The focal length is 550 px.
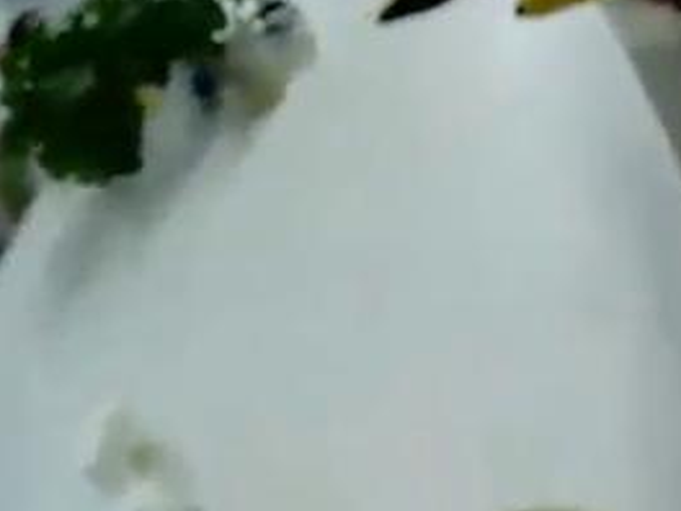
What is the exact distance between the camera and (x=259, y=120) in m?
0.710

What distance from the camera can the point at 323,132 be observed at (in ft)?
1.962

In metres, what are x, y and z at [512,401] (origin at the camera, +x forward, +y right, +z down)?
(0.294, 0.097, 0.083)

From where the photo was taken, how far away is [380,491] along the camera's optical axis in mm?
299

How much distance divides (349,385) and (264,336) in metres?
0.102

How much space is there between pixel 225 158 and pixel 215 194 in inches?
2.75

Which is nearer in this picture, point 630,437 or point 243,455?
point 630,437

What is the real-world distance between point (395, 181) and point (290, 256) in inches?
4.27

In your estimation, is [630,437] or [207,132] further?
[207,132]

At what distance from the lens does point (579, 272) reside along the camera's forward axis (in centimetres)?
32.9

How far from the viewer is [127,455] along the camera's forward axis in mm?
348

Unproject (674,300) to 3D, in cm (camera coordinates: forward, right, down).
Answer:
(28.3, 19.7, 2.1)

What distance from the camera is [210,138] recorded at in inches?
29.63

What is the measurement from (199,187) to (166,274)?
13.3cm

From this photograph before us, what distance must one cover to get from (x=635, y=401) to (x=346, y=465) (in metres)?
0.178

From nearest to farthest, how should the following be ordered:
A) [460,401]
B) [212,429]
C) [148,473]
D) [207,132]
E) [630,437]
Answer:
1. [630,437]
2. [460,401]
3. [148,473]
4. [212,429]
5. [207,132]

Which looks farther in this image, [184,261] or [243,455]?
[184,261]

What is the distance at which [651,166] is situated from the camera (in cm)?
36.3

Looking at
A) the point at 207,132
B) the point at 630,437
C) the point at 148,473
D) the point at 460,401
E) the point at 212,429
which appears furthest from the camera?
the point at 207,132

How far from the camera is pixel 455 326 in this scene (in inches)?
13.64

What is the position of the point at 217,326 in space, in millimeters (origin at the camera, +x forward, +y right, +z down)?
(471, -109, 53)

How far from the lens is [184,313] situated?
51.1cm

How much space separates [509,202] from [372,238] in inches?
4.33
